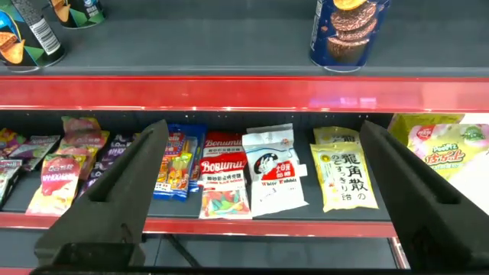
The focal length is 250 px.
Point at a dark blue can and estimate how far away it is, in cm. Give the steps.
Location: (348, 30)
Opposite edges: (312, 36), (376, 36)
Size in pixels = 376 - 312 = 64 px
Physical size ≈ 6.2 cm
Depth = focal length · physical size / size in pixels = 250 · 6.2 / 64 = 24.2 cm
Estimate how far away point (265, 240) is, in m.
0.944
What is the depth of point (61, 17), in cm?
35.5
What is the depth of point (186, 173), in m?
0.652
